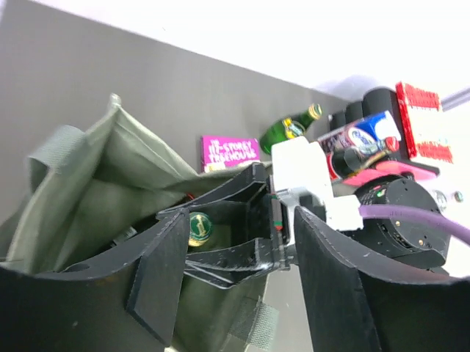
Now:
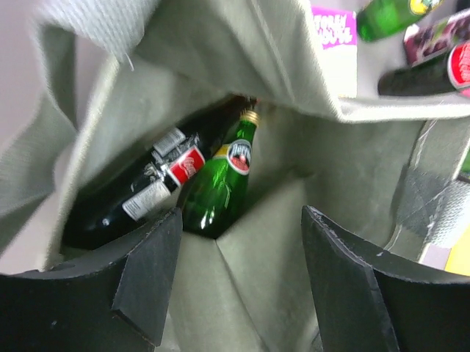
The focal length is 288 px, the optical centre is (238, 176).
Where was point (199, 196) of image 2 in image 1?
hidden
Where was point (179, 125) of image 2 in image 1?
[133, 224]
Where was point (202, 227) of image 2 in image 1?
hidden
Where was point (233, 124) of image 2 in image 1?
hidden
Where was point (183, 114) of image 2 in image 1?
[136, 215]
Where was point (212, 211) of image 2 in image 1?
hidden
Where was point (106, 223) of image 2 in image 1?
hidden
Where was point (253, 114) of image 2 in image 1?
hidden
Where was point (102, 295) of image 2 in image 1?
on the gripper
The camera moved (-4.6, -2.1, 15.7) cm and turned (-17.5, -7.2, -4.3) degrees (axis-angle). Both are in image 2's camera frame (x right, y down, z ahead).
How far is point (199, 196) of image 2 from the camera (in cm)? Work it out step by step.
Same point in image 1: hidden, so can't triangulate
Depth by eye ≈ 35.4 cm
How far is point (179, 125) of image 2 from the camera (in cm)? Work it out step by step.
Same point in image 1: (133, 224)
Lens distortion: small
Without the rotation = (133, 224) rotated by (17.5, 7.2, 4.3) degrees = (173, 129)
Shift in x = 173 − 179 = -6 px, too small to triangulate
Depth by eye ≈ 34.1 cm
